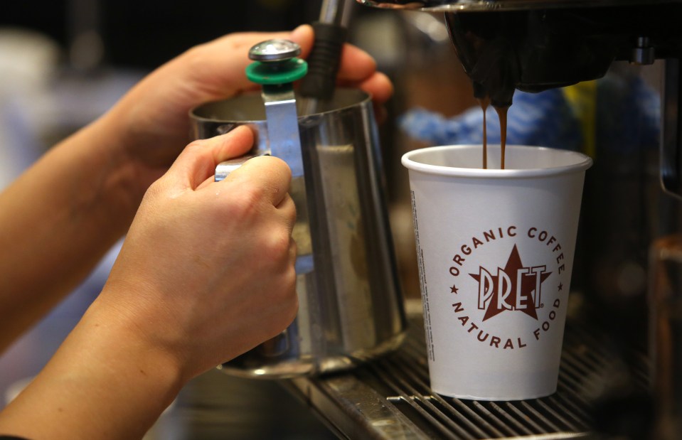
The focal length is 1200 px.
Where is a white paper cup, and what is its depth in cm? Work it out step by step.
Position in the image: (494, 264)
Opposite edges: (494, 399), (496, 147)
Apparent size = √((496 − 494)² + (399 − 147)²) = 252 px
Real size ≈ 11.8 cm
Distance = focal length × real size / apparent size = 1200 × 11.8 / 252 = 56.2 cm
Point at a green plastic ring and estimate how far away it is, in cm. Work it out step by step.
Position in the image: (276, 71)
Opposite edges: (246, 74), (307, 68)
Apparent size = √((307 − 246)² + (74 − 68)²) = 61 px
Real size ≈ 3.0 cm
Distance = focal length × real size / apparent size = 1200 × 3.0 / 61 = 59.0 cm
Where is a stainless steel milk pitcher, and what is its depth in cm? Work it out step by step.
Position in the image: (336, 238)
Opposite edges: (299, 99), (342, 368)
Apparent size = √((342 − 299)² + (368 − 99)²) = 272 px
Real size ≈ 13.7 cm
Distance = focal length × real size / apparent size = 1200 × 13.7 / 272 = 60.4 cm
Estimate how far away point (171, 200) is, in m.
0.54
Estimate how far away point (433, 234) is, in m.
0.57
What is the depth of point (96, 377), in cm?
52.1
